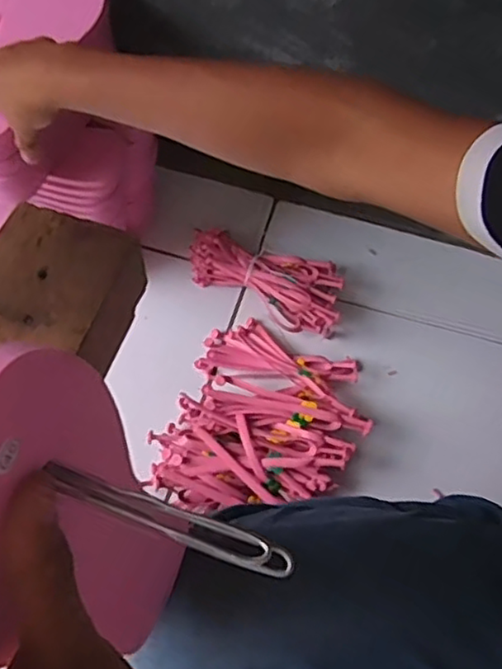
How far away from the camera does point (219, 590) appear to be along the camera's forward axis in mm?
412

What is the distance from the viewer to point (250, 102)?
0.40m

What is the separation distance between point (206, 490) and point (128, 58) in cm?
47.2

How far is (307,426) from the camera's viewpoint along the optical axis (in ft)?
2.45

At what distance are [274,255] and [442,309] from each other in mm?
237

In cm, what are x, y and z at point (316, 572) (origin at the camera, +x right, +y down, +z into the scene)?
(4.3, 15.1, 43.3)

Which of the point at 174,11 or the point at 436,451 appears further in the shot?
the point at 436,451

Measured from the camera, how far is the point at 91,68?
44.4 centimetres

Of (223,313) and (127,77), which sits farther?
(223,313)

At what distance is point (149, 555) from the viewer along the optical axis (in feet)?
1.34

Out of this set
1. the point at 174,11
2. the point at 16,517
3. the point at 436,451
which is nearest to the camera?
the point at 16,517

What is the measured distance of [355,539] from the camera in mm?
458

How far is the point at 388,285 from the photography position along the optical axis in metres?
0.87

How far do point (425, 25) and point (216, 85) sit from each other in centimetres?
31.7

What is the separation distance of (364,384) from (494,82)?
384 mm

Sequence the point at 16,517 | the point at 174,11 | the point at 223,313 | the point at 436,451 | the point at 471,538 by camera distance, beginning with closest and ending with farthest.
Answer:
the point at 16,517 < the point at 471,538 < the point at 174,11 < the point at 436,451 < the point at 223,313

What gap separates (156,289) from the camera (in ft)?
2.84

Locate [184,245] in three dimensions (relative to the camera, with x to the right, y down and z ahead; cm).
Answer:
(-9.1, -12.7, 89.4)

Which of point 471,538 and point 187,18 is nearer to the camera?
point 471,538

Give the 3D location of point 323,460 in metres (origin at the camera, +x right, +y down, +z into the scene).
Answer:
(0.081, 0.136, 0.729)

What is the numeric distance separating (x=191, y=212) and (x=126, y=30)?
0.24 m

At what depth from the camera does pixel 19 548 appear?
0.673 feet

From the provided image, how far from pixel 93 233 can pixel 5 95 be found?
0.30m
